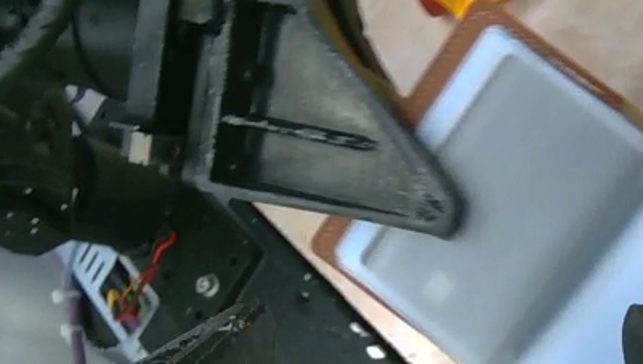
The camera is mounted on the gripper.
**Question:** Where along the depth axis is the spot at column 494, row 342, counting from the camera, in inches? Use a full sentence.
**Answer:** Seen from the camera, the spot at column 494, row 342 lies at a depth of 8.4in.

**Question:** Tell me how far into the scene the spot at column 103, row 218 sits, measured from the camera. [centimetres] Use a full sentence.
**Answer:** The depth of the spot at column 103, row 218 is 43.3cm.

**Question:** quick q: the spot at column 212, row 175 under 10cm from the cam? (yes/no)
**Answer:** no

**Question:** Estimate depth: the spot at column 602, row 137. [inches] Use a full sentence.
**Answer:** From the lens, the spot at column 602, row 137 is about 7.8in away.

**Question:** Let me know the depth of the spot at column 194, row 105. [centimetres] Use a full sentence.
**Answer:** The camera is separated from the spot at column 194, row 105 by 23.1cm.

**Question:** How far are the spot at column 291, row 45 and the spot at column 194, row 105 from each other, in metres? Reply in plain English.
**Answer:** Straight-line distance, the spot at column 291, row 45 to the spot at column 194, row 105: 0.035m.

